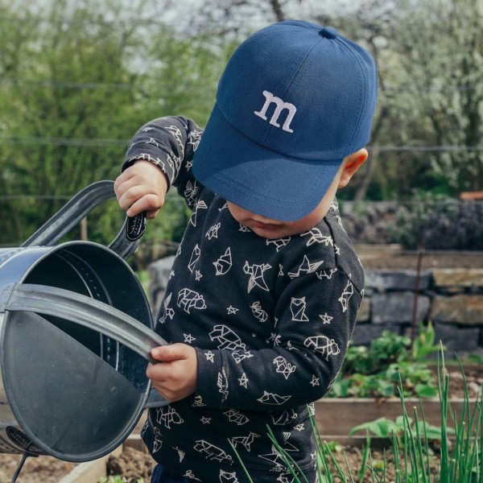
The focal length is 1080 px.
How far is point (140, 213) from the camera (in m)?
1.181
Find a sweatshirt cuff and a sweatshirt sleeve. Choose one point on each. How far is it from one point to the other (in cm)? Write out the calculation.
Sweatshirt cuff: pixel (212, 378), depth ≈ 111.6 cm
Sweatshirt sleeve: pixel (290, 350), depth ≈ 112.5 cm
Offset in the image plane ≈ 8.6 cm
Depth offset = 112.5 - 111.6 = 0.9 cm
Straight-line distance = √(offset in the image plane² + depth offset²) = √(8.6² + 0.9²) = 8.6 cm
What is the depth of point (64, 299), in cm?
102.3
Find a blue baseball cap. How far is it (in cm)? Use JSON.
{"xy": [286, 118], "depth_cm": 110.4}
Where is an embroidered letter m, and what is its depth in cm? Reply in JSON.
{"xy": [277, 111], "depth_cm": 110.4}
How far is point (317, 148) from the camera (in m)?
1.112
